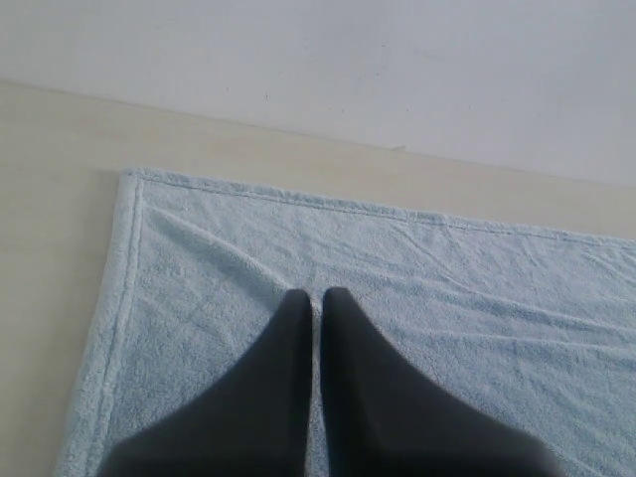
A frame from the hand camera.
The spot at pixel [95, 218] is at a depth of 388 mm.
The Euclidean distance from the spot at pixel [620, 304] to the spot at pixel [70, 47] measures 665 mm.
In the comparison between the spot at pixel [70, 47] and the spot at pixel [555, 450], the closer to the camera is the spot at pixel [555, 450].
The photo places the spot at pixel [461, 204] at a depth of 600 mm.
